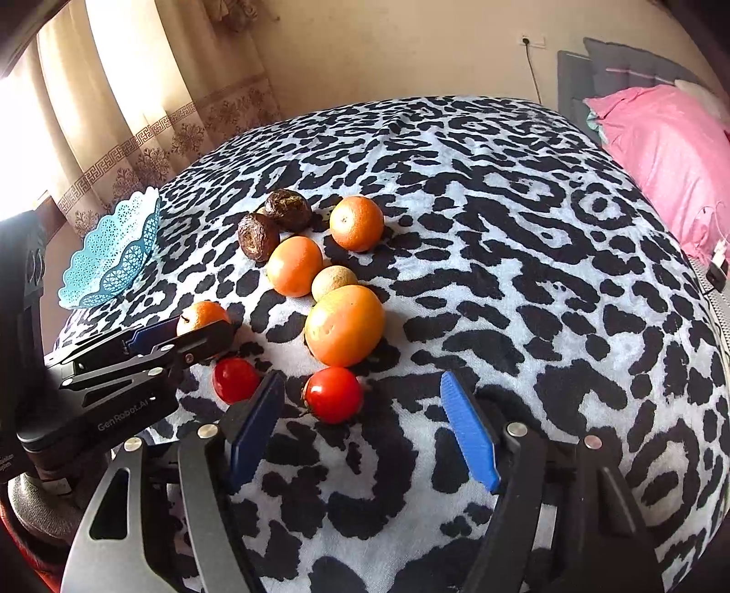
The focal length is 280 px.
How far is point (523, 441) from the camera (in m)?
0.062
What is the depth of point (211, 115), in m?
0.927
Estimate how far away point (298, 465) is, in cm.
11.4
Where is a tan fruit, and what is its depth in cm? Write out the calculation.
Pixel: (336, 277)
Opposite edges: (311, 289), (351, 270)
Apparent size = √((351 - 311)² + (289 - 270)²) = 44 px
Real size ≈ 2.6 cm
Distance = focal length × real size / apparent size = 280 × 2.6 / 44 = 16.5 cm
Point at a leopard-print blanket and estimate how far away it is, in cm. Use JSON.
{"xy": [523, 268], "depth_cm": 15.7}
